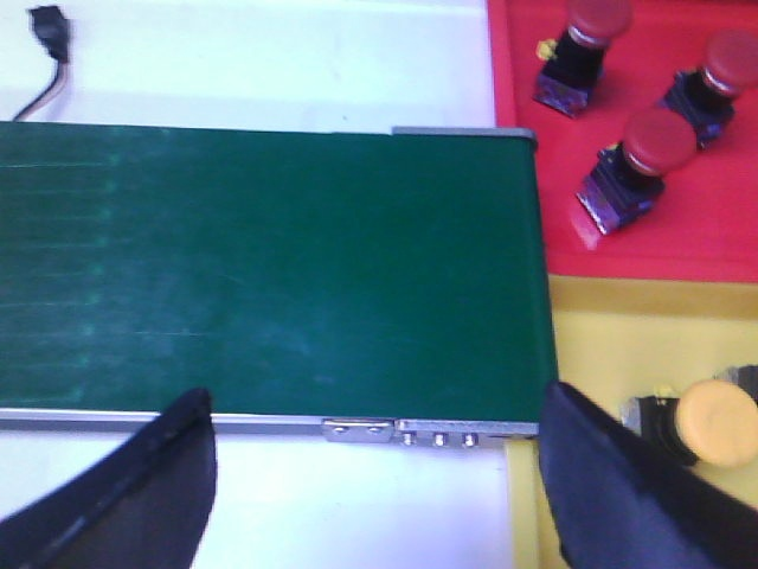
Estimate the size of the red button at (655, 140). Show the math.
Actual size ≈ 3.6 cm
Opposite edges: (627, 153), (690, 125)
Size in pixels = sqrt((690 - 627)^2 + (153 - 125)^2) = 69 px
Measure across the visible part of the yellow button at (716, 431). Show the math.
Actual size ≈ 3.6 cm
Opposite edges: (716, 381), (716, 464)
Size in pixels = 464 - 381 = 83 px
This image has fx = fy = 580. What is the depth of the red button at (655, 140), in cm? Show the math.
Depth = focal length * actual size / size in pixels = 580 * 3.6 / 69 = 30.3 cm
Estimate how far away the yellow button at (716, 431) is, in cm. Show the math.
Depth = focal length * actual size / size in pixels = 580 * 3.6 / 83 = 25.2 cm
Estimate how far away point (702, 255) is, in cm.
36.8
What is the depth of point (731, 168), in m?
0.392
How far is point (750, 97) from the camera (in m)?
0.414
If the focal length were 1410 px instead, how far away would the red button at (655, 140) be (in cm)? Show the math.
Depth = focal length * actual size / size in pixels = 1410 * 3.6 / 69 = 73.6 cm
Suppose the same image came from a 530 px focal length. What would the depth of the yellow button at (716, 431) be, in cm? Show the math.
Depth = focal length * actual size / size in pixels = 530 * 3.6 / 83 = 23.0 cm
